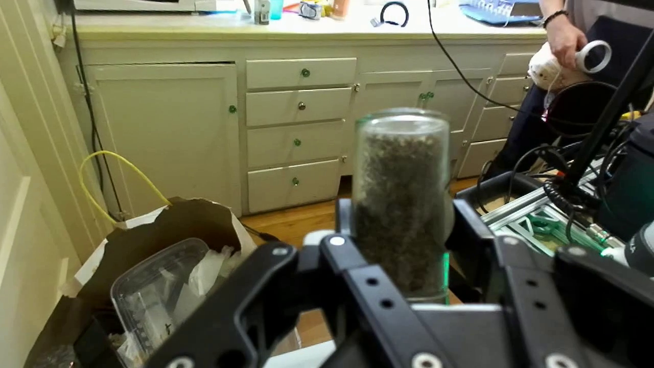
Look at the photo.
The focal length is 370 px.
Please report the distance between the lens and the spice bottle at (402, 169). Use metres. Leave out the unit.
0.150
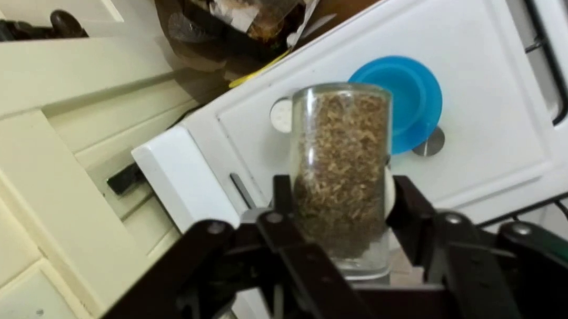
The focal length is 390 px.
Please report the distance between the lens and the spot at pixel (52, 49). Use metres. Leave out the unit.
0.522
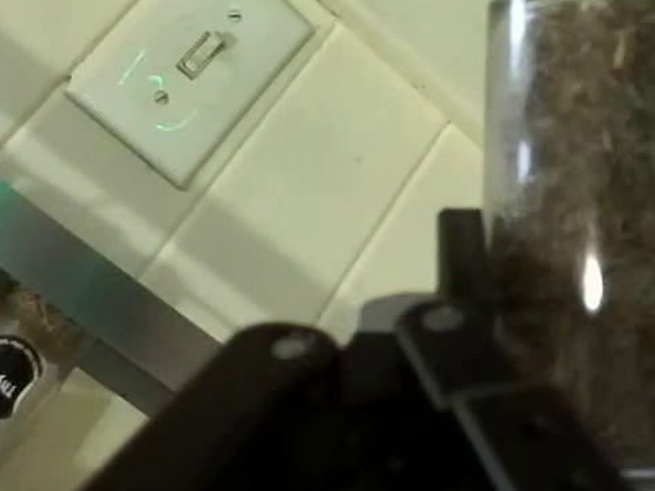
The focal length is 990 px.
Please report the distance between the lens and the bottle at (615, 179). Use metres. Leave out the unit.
0.143
